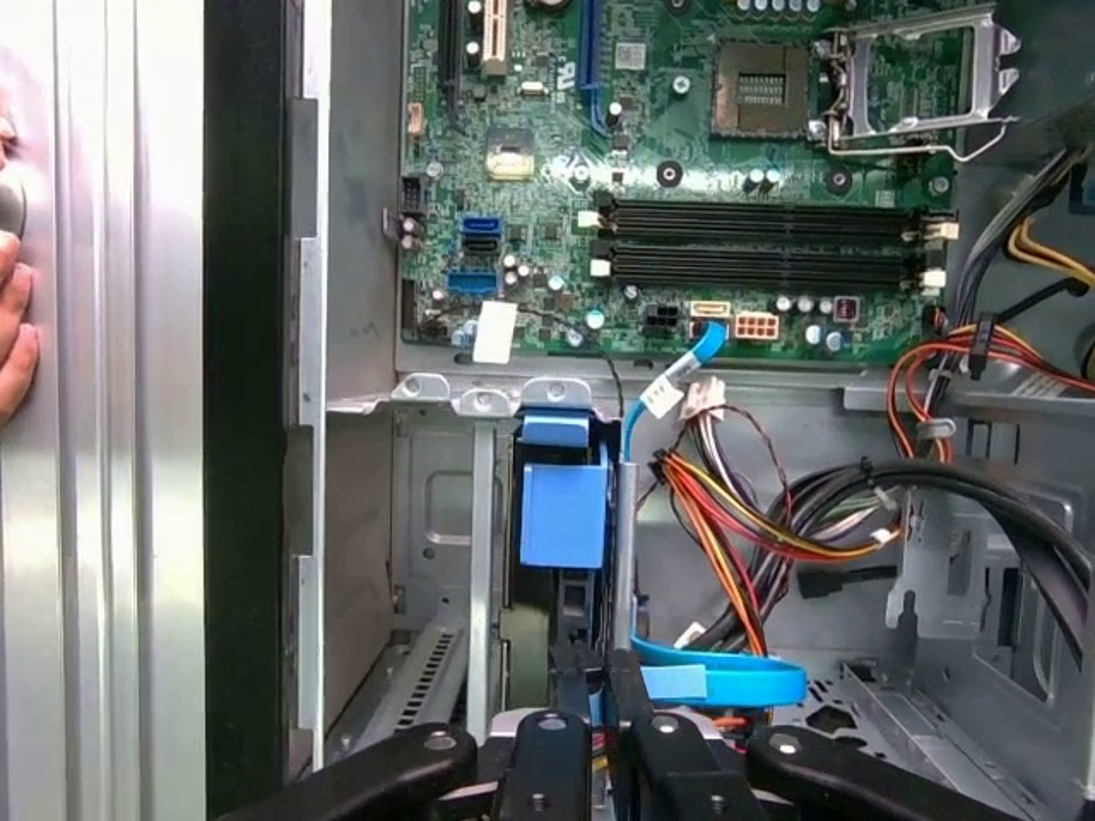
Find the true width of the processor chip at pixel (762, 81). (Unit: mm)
40 mm or so.
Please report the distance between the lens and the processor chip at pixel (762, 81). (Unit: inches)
11.6 in.
